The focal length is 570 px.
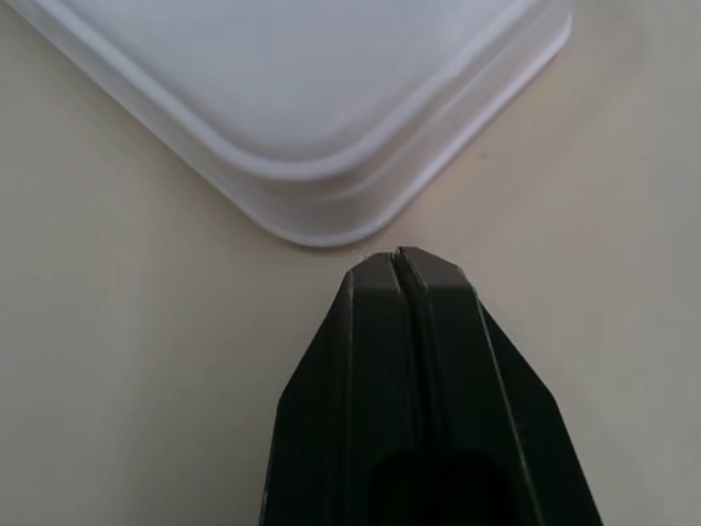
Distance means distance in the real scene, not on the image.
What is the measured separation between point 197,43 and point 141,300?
4.9 centimetres

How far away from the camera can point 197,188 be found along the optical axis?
117 mm

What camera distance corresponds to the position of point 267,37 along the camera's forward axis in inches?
3.63

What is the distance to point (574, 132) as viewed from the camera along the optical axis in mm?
115

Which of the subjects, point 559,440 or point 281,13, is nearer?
point 559,440

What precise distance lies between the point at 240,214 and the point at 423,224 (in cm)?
3.7

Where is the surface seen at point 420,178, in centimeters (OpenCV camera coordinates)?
(1.3, -1.6, 10.7)

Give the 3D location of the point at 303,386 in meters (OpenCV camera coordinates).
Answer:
(-0.005, 0.014, 0.066)

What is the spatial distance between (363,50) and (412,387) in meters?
0.055

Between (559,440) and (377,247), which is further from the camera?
(377,247)

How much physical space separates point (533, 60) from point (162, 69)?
7.2 centimetres

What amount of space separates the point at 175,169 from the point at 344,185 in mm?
47

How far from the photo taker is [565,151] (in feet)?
0.373

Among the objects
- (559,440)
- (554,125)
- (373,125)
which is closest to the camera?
(559,440)

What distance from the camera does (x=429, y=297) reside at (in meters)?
0.070

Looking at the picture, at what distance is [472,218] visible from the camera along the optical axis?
0.111 m

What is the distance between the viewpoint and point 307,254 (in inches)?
4.34

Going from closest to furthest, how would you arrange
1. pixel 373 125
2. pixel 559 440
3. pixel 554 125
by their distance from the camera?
pixel 559 440 → pixel 373 125 → pixel 554 125

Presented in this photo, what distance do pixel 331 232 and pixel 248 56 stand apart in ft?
0.110

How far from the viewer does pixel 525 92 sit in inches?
4.69

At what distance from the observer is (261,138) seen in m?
0.085

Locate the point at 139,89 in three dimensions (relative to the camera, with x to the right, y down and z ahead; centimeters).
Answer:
(-3.5, -2.9, 9.3)
